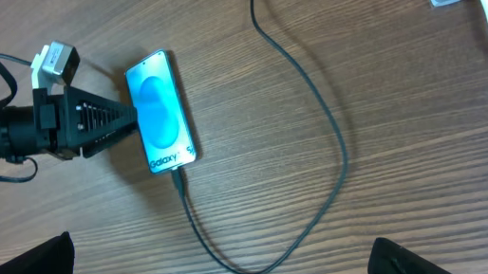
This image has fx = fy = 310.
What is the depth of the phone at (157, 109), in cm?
39.8
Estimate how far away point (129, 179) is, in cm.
40.8
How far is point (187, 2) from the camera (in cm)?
38.1
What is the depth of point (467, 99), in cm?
26.2
